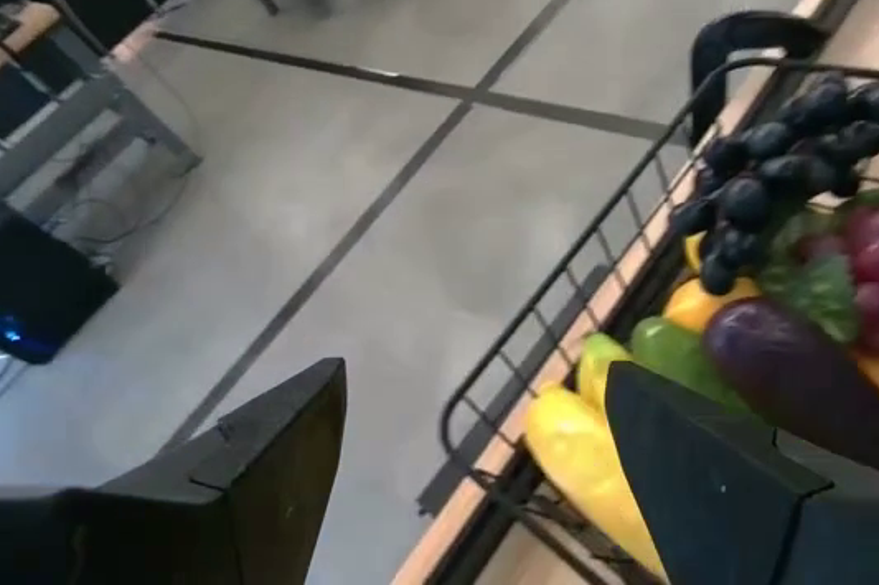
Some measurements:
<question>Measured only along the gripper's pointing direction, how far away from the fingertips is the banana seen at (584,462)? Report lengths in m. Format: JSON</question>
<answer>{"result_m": 0.080}</answer>
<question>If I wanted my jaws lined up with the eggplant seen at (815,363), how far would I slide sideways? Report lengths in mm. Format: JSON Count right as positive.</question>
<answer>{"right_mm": 129}</answer>
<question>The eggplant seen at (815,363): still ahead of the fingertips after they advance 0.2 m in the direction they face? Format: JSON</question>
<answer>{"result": false}</answer>
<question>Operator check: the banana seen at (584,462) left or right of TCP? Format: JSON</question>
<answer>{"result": "right"}</answer>
